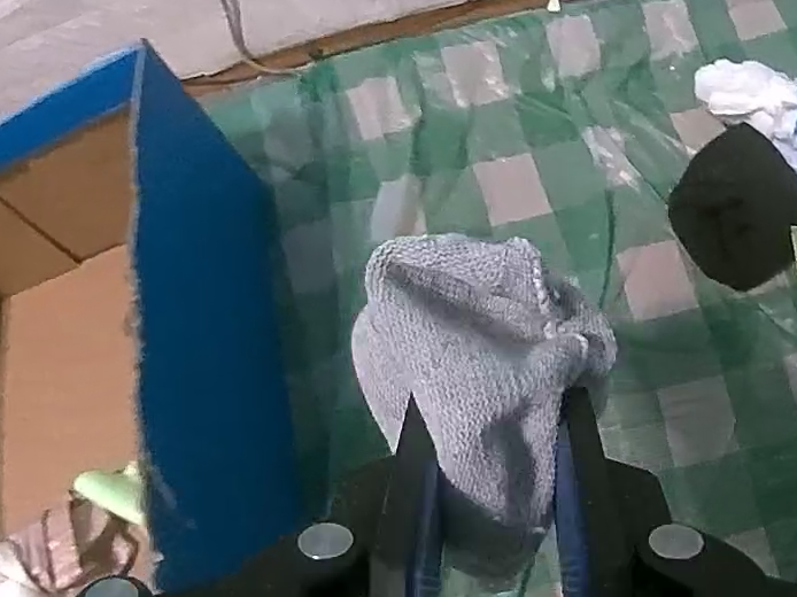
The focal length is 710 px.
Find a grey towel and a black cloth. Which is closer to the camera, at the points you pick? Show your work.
Grey towel: at (467, 328), depth ≈ 10.7 cm
Black cloth: at (735, 203), depth ≈ 27.6 cm
Depths: 10.7 < 27.6
Answer: grey towel
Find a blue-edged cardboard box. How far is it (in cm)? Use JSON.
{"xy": [59, 302], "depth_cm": 34.3}
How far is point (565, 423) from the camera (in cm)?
10.4
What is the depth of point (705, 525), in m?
0.248
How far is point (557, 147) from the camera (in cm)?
34.1
